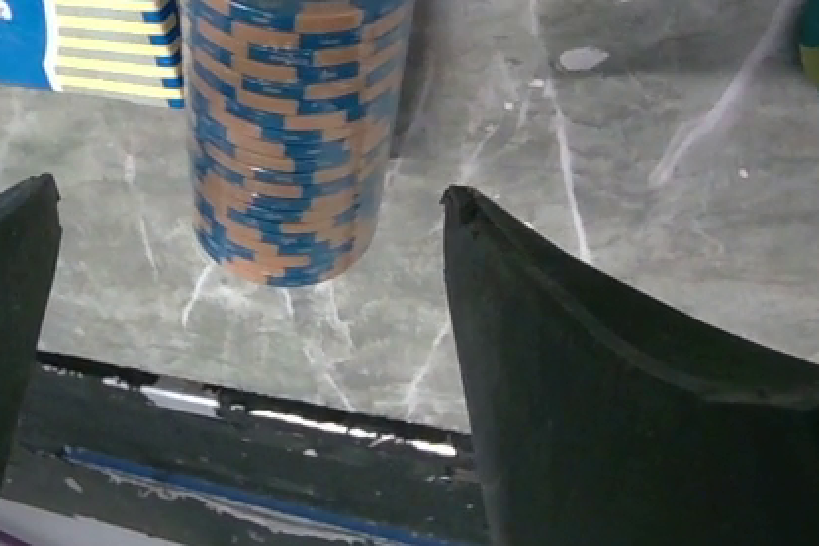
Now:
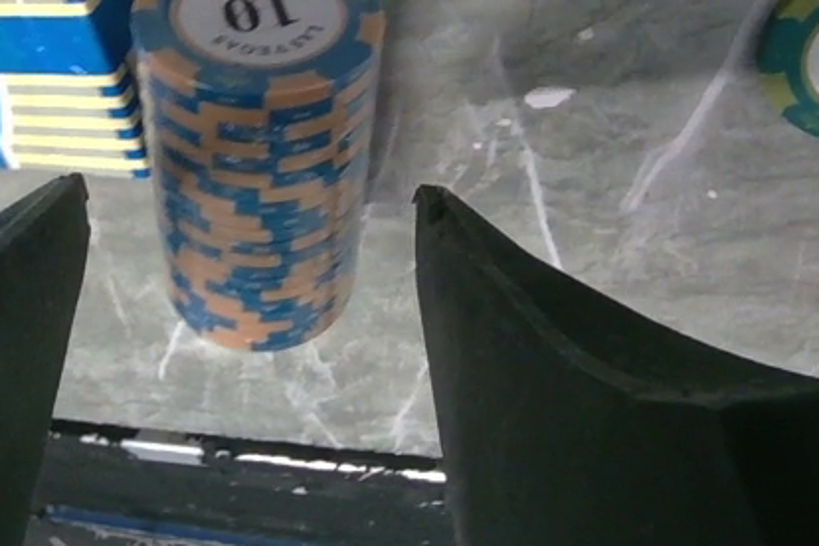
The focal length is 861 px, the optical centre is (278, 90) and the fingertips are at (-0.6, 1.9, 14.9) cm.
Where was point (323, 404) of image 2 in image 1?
[339, 365]
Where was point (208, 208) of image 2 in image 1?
[235, 131]
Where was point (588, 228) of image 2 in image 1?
[615, 200]
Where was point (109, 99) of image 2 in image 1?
[152, 25]
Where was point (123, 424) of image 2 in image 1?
[144, 369]
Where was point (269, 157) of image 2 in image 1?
[296, 83]
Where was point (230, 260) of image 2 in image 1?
[252, 187]
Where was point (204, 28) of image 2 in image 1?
out of view
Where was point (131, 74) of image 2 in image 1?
[174, 1]
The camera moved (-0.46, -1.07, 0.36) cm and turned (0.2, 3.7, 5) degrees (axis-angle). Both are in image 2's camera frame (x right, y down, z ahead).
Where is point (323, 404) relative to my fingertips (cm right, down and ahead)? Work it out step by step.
Match in image 1: (339, 365)
Lens distortion: small
With the camera's turn undone = (339, 365) rotated by (-0.2, -3.7, -5) degrees = (307, 363)
Parallax in y = 363 - 404 = -41 px
Pixels from centre = 363 - 90 = 273 px
Depth = (focal length * move down - pixels from centre * move ahead) / parallax = (861 * (-1.07) - 273 * 0.36) / (-41) = (-921.27 - 98.28) / (-41) = -1019.55 / (-41) = 24.9 cm
Right of the camera = (x - centre x) * depth / focal length = (323 - 278) * 24.9 / 861 = 1.3 cm
Down from the camera = (y - centre y) * depth / focal length = (404 - 90) * 24.9 / 861 = 9.1 cm
Offset = (right, down, depth) - fingertips = (1.3, 9.1, 24.9) - (-0.6, 1.9, 14.9) = (1.9, 7.2, 10.0) cm
If I closed now, would that point be between the fingertips? no
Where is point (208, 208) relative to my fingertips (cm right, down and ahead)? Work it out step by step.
Match in image 1: (235, 131)
Lens distortion: small
With the camera's turn undone = (235, 131) rotated by (-0.2, -3.7, -5) degrees = (183, 140)
Parallax in y = 140 - 208 = -68 px
Pixels from centre = 140 - 90 = 50 px
Depth = (focal length * move down - pixels from centre * move ahead) / parallax = (861 * (-1.07) - 50 * 0.36) / (-68) = (-921.27 - 18) / (-68) = -939.27 / (-68) = 13.8 cm
Right of the camera = (x - centre x) * depth / focal length = (208 - 278) * 13.8 / 861 = -1.1 cm
Down from the camera = (y - centre y) * depth / focal length = (208 - 90) * 13.8 / 861 = 1.9 cm
Offset = (right, down, depth) - fingertips = (-1.1, 1.9, 13.8) - (-0.6, 1.9, 14.9) = (-0.5, 0.0, -1.1) cm
If I closed now, would that point be between the fingertips? yes
